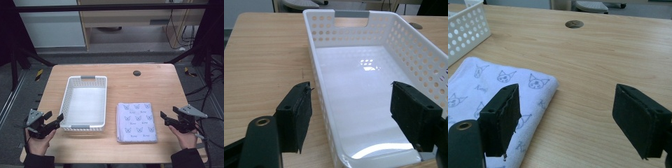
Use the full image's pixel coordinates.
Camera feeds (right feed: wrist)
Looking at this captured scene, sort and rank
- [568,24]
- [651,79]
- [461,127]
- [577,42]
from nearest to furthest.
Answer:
[461,127] → [651,79] → [577,42] → [568,24]

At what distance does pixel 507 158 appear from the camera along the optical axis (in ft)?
0.49

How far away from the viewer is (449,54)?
292 millimetres

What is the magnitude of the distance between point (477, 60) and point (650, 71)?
29.7cm

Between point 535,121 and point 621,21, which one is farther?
point 621,21

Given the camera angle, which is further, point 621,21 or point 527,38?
point 621,21

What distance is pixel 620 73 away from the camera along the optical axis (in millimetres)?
267

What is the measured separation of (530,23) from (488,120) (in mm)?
410

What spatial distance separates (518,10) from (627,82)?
0.43 m

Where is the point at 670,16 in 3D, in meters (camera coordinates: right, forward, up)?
(1.184, 1.667, 0.723)

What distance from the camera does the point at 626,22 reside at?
0.40 m

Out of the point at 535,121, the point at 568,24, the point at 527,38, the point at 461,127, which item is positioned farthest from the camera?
the point at 568,24

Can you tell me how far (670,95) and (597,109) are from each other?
11.2 centimetres

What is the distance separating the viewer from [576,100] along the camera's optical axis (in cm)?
22.9

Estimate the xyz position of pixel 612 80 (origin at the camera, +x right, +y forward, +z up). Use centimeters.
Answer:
(8.6, 25.5, 0.6)

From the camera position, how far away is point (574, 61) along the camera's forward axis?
29.5cm

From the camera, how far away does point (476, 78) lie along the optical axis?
0.23m

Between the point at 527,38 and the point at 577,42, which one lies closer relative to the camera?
the point at 577,42

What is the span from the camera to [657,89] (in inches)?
9.38

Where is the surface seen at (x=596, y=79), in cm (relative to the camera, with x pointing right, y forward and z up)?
(6.0, 25.9, 0.8)

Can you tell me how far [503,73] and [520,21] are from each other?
27.0cm

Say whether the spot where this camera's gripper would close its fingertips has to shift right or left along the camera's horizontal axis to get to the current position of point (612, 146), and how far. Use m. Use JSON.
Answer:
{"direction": "right", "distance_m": 0.058}

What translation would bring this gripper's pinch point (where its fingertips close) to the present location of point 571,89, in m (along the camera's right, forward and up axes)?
(0.014, 0.132, -0.002)

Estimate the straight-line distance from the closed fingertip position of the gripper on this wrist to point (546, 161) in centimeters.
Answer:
10.1

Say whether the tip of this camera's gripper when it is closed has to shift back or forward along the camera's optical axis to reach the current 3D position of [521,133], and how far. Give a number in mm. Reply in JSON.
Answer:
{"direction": "forward", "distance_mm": 52}

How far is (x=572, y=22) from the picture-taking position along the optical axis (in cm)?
41.4

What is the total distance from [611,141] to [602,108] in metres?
0.05
